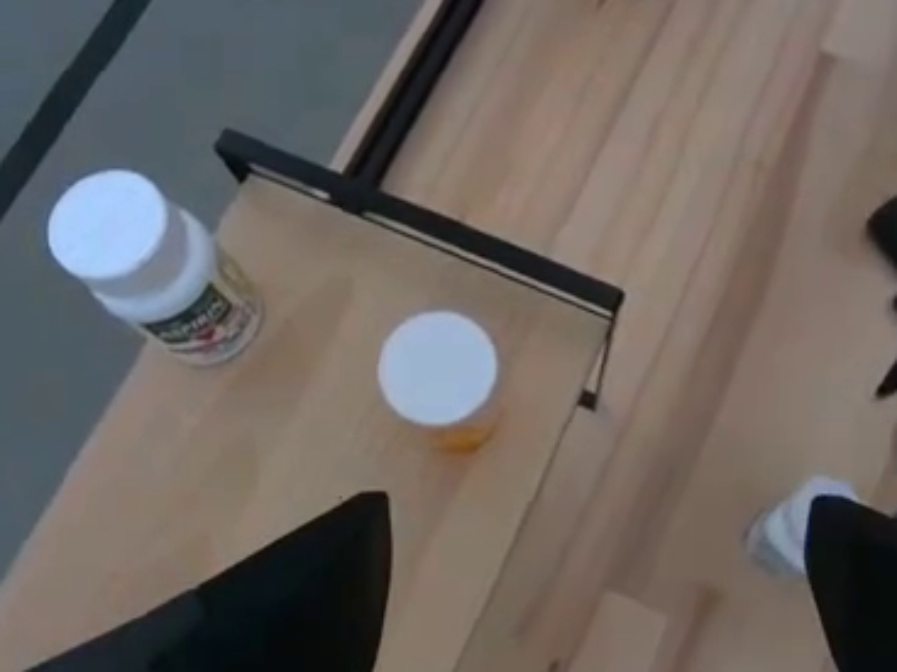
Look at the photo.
How far forward along the gripper's axis does the white bottle at (147, 245) sit relative to the gripper's fingertips? Reply in plain English. That'd be 7.4 inches.
Estimate the sideways and vertical offset of the white bottle at (147, 245) from the gripper's line of sight. Reply in plain English. Move the gripper 6.0 inches left and 0.4 inches up.
